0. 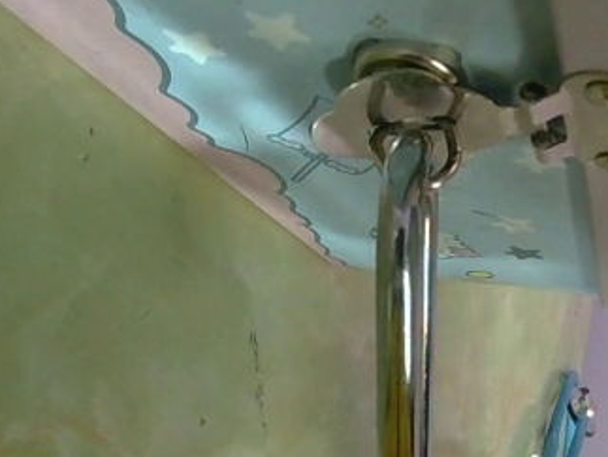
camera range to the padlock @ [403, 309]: 8.4 centimetres
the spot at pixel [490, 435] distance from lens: 33.4 centimetres
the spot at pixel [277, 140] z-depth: 10.6 centimetres
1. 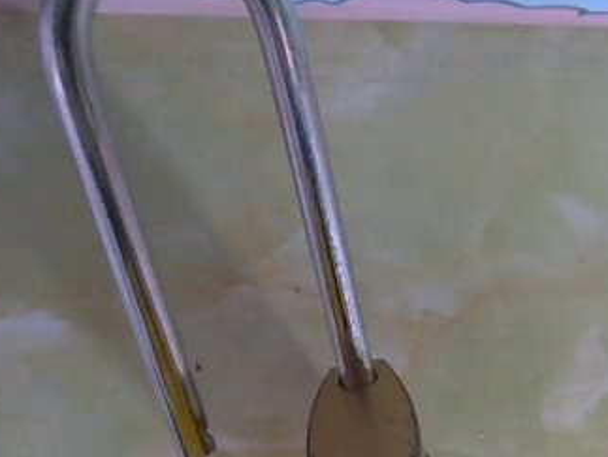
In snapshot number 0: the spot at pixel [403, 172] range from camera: 8.2 centimetres
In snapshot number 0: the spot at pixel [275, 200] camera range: 13.2 centimetres
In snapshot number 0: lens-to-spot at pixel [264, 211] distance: 13.9 centimetres
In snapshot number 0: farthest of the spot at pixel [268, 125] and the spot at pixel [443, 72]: The spot at pixel [268, 125]
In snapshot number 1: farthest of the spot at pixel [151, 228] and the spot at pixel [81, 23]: The spot at pixel [151, 228]
